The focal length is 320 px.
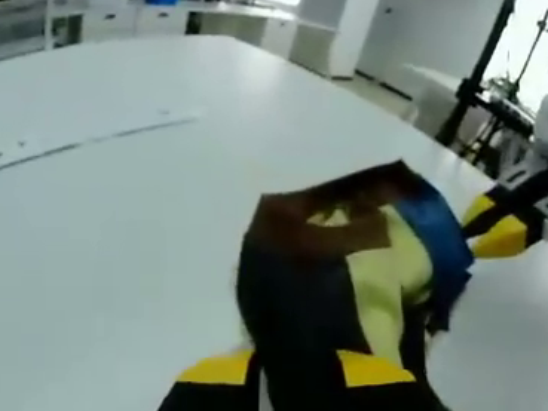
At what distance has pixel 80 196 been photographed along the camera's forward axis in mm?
243

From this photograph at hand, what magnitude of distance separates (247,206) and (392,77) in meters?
4.637

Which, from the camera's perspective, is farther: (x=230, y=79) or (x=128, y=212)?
(x=230, y=79)

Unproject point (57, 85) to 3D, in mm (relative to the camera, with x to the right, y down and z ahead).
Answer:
(-386, -216, 432)

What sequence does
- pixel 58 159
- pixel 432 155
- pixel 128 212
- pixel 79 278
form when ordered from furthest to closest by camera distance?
1. pixel 432 155
2. pixel 58 159
3. pixel 128 212
4. pixel 79 278

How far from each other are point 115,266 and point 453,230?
9.36 inches

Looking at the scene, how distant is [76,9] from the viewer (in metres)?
1.467

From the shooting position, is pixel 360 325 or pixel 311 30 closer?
pixel 360 325

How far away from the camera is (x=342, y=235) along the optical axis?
151mm

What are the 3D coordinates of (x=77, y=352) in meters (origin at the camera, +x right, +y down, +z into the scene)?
(-0.116, 0.083, 0.143)

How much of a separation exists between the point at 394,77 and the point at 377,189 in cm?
466.4

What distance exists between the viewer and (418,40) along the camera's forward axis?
367.8cm

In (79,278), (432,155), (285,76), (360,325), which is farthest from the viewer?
(285,76)

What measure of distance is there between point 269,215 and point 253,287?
35mm

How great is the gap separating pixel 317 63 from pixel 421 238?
404.4cm

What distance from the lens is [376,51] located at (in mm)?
4148

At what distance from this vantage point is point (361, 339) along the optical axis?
0.118 metres

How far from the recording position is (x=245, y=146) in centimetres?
37.0

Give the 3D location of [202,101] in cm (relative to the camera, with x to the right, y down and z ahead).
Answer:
(-11.0, -16.0, 45.8)

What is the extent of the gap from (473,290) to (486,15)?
14.823 feet

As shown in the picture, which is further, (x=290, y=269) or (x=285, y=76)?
(x=285, y=76)

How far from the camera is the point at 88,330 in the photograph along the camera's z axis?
15.6 centimetres

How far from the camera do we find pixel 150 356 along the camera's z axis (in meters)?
0.156
